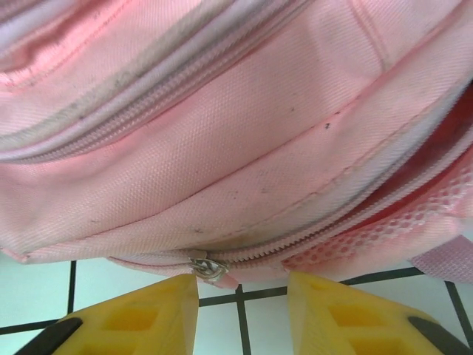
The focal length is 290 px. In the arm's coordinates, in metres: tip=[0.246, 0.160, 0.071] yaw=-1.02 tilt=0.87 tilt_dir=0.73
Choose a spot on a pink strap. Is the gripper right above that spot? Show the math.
Pink strap: at (448, 262)
Going straight down, the gripper lands at: (268, 291)
Error right in the image ≈ 0.085 m
Error up in the image ≈ 0.011 m
Image right, in the arm's axes = (cos(yaw), sin(yaw)) = (cos(-1.02), sin(-1.02)) = (0.523, -0.852)
Image up, in the arm's axes = (-sin(yaw), cos(yaw)) = (0.852, 0.523)
Move = error right × image right + error up × image up = 0.085 × (0.523, -0.852) + 0.011 × (0.852, 0.523) = (0.054, -0.067) m
New position = tip + move = (0.246, 0.160) + (0.054, -0.067) = (0.300, 0.093) m
Length of the move = √(0.054² + (-0.067)²) = 0.086 m
Lined up (within 0.02 m)? 0.086 ≥ 0.02, so no
